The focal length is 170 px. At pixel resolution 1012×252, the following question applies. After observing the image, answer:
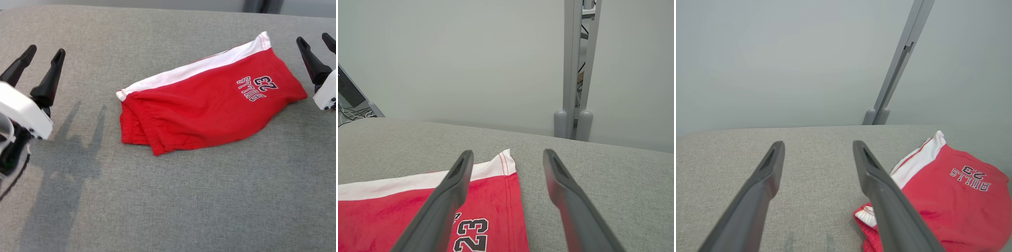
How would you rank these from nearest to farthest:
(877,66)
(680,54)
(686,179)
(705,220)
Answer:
1. (705,220)
2. (686,179)
3. (680,54)
4. (877,66)

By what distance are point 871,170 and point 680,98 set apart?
642mm

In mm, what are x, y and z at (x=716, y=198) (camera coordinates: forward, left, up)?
(232, 186, -107)

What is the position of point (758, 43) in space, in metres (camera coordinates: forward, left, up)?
(0.433, 0.230, 0.222)

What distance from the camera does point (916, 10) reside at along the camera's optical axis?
0.517 metres

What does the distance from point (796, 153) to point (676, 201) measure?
0.195 metres

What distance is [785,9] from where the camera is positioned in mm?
401

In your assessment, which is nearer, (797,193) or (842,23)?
(797,193)

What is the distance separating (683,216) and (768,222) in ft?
0.392

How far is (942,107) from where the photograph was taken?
0.837 meters

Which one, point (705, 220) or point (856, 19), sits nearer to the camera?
point (705, 220)

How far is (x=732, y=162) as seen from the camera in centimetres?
28.6

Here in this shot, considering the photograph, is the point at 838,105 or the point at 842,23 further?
the point at 838,105

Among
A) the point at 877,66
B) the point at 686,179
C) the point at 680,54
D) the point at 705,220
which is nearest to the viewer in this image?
the point at 705,220

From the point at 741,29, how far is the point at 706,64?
0.143 meters

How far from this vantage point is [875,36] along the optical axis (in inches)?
20.68

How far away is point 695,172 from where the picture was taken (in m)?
0.260

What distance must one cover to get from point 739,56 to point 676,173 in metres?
0.332

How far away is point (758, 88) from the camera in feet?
1.697

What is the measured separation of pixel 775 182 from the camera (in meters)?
0.077

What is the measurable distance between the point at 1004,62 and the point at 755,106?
3.168 ft

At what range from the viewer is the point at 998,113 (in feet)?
3.073

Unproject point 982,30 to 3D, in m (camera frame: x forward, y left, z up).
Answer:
(0.609, -0.466, 0.323)
